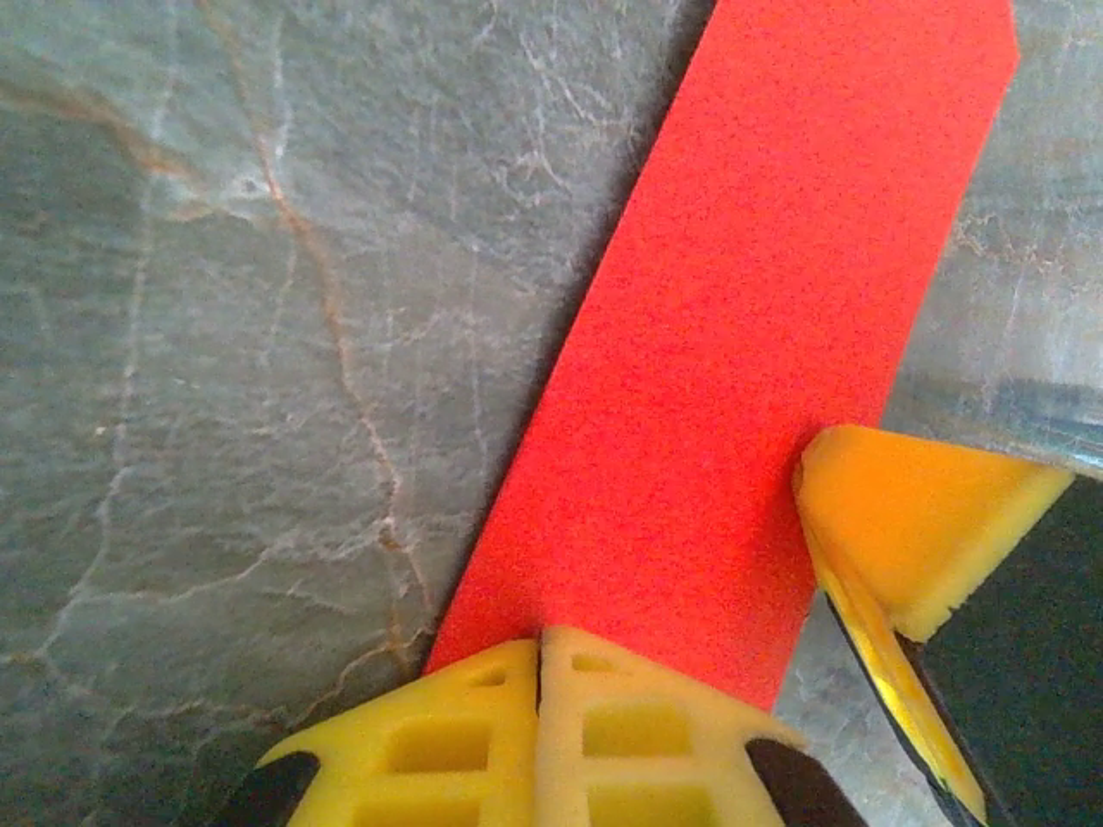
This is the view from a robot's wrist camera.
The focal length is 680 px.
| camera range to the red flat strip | 110 millimeters |
